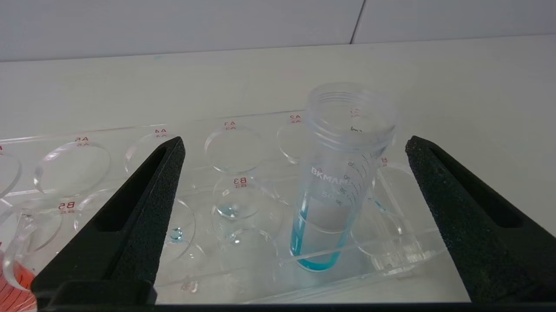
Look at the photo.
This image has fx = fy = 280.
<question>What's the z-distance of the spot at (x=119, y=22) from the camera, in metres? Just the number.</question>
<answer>0.263</answer>
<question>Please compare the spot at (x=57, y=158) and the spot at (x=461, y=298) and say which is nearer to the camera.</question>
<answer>spot at (x=461, y=298)</answer>
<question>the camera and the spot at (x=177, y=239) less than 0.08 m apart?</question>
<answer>Nope</answer>
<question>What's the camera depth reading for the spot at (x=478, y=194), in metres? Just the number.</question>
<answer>0.083</answer>
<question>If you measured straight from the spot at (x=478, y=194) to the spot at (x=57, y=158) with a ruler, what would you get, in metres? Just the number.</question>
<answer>0.261</answer>
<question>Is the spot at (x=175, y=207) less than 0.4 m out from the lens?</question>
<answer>Yep</answer>
